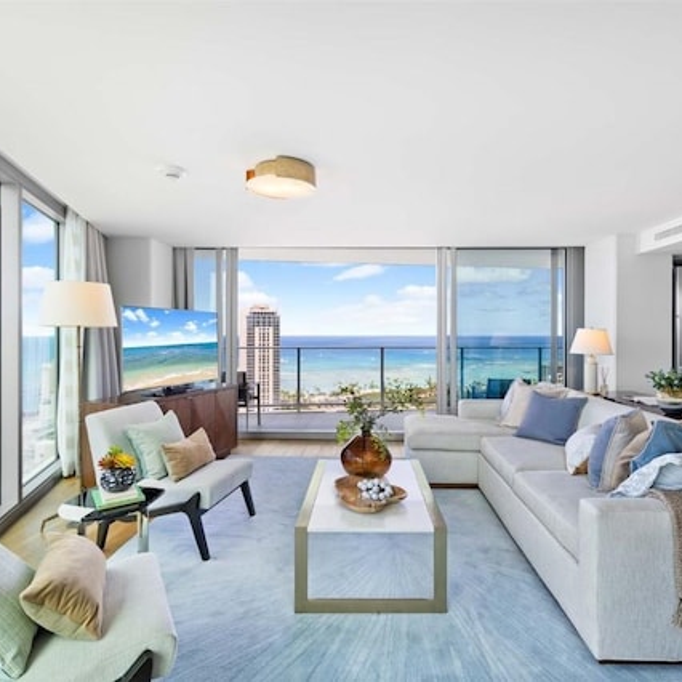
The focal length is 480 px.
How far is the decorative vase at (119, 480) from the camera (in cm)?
240.6
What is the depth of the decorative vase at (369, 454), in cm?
284.6
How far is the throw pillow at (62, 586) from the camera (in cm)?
134.6
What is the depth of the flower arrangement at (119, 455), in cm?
244.1
